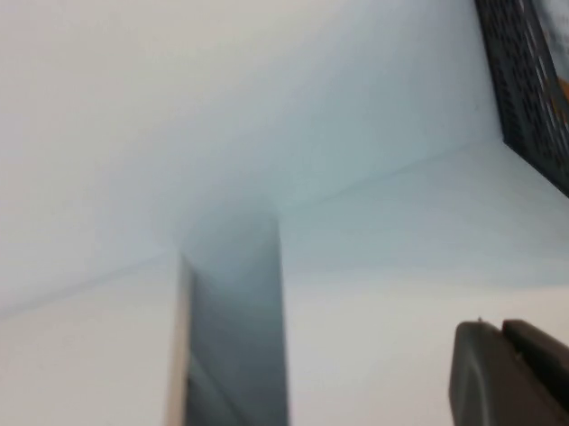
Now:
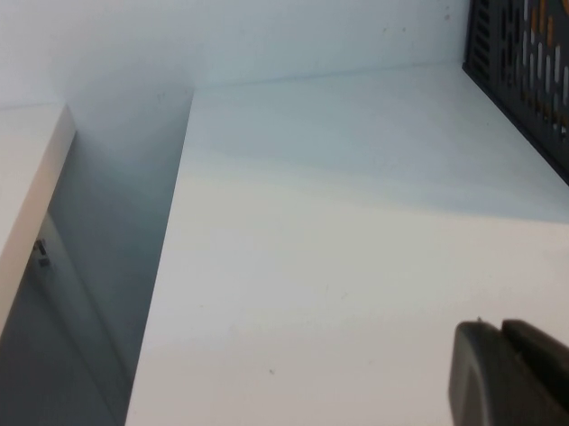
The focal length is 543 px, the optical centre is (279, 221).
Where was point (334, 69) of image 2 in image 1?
[390, 170]
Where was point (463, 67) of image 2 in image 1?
[504, 141]
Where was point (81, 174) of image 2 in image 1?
[202, 302]
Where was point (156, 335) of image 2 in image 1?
out of view
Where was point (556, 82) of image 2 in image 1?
out of view
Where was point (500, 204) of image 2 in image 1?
[562, 274]
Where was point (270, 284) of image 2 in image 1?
[384, 387]
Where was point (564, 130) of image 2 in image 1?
out of view
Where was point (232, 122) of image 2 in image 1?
[316, 240]
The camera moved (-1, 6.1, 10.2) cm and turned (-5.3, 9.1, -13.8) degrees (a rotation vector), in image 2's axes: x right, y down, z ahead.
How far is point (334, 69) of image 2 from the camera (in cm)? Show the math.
In image 1: (390, 170)
Lens distortion: small
With the camera's turn undone = (390, 170) rotated by (5.3, -9.1, 13.8) degrees = (319, 138)
Disparity in y = 138 - 69 = 69 px
Pixels from centre = 138 - 221 = -83 px
Depth = (focal length × move down - pixels from centre × move ahead) / disparity = (543 × 6.1 - (-83) × 10.2) / 69 = (3312.3 - (-846.6)) / 69 = 4158.9 / 69 = 60.3 cm
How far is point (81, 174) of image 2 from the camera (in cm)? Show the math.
In image 1: (202, 302)
Lens distortion: small
With the camera's turn undone = (202, 302) rotated by (5.3, -9.1, 13.8) degrees = (101, 222)
Disparity in y = 222 - 174 = 48 px
Pixels from centre = 222 - 221 = 1 px
Depth = (focal length × move down - pixels from centre × move ahead) / disparity = (543 × 6.1 - 1 × 10.2) / 48 = (3312.3 - 10.2) / 48 = 3302.1 / 48 = 68.8 cm
